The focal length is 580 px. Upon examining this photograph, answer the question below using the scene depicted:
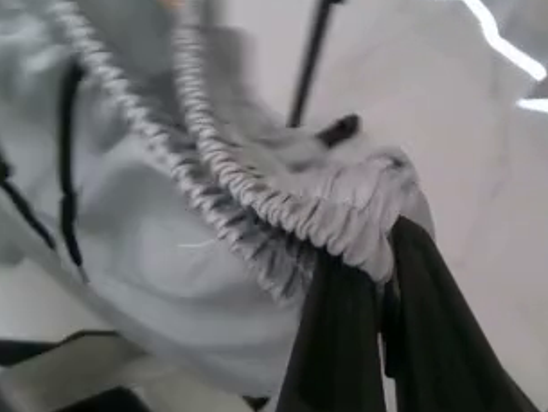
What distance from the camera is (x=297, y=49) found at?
1326mm

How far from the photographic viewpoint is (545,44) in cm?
129.9

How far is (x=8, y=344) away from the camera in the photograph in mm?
792

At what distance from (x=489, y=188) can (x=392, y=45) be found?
0.407 meters

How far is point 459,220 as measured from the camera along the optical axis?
1.195 m

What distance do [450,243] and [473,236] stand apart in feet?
0.185

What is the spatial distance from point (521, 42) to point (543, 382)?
2.584 feet

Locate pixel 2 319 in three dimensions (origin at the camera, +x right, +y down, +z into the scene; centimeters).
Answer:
(-46.2, 19.5, 101.9)

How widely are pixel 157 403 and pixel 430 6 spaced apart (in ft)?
3.735

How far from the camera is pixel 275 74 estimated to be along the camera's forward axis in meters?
1.290

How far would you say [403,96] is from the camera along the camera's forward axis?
1.312 meters

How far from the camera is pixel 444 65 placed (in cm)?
135.5

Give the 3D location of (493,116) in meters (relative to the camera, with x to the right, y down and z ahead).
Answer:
(0.506, -0.207, 1.310)

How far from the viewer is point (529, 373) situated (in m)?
1.073

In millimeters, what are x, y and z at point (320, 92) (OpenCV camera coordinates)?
(106, -247, 1288)

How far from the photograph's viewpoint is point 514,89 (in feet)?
4.410
